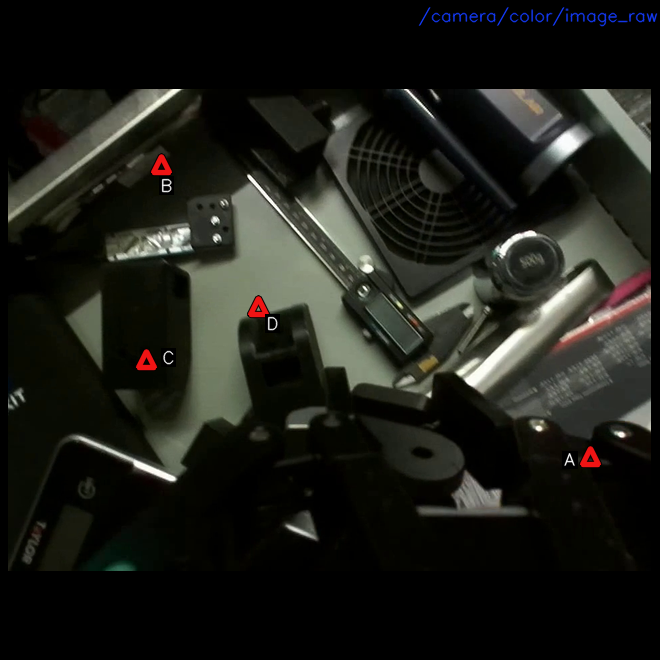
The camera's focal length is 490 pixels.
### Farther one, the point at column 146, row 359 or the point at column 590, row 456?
point at column 146, row 359

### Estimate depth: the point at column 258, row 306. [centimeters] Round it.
35

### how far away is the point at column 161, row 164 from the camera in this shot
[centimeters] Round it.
36

